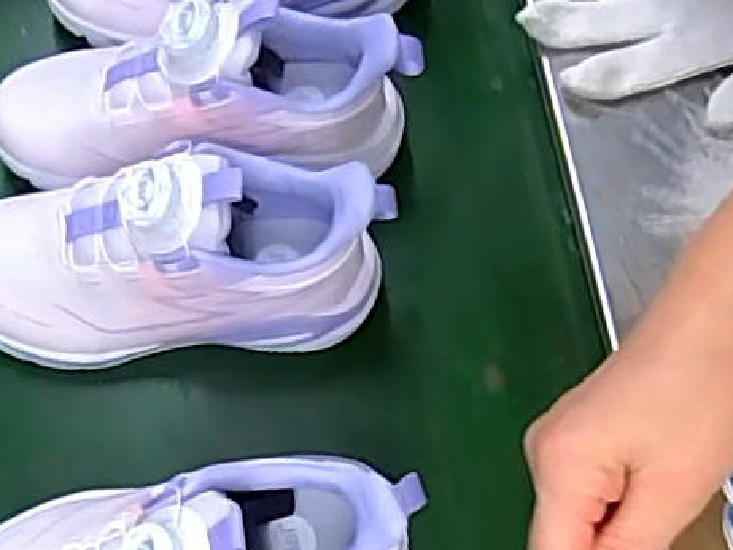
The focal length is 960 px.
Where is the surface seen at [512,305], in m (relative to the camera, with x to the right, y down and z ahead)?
(0.075, 0.016, 0.496)

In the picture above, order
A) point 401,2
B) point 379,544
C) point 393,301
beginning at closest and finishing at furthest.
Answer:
point 379,544 < point 393,301 < point 401,2

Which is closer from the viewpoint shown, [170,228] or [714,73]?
[170,228]

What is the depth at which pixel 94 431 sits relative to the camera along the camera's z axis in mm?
459

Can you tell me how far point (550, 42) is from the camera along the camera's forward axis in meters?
0.522

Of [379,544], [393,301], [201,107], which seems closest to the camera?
[379,544]

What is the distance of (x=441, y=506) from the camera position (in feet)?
1.481

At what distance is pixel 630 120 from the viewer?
1.687 feet

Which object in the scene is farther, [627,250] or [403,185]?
[403,185]

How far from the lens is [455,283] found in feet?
1.644

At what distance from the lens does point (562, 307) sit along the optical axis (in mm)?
496

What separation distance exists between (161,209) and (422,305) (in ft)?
0.529

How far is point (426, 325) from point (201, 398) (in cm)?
11.9

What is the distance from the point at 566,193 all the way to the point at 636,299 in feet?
0.266

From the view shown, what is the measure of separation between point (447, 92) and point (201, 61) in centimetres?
17.1

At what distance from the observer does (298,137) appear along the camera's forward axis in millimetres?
458

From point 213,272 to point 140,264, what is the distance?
3.5cm

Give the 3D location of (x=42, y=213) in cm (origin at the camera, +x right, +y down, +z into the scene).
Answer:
(-15.1, -2.8, 44.0)

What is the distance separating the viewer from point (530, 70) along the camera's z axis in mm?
556

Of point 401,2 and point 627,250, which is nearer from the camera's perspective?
point 627,250

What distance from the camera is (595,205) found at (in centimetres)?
49.1

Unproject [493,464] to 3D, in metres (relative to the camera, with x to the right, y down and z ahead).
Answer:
(0.060, 0.090, 0.458)

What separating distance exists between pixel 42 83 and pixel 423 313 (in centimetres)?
22.6
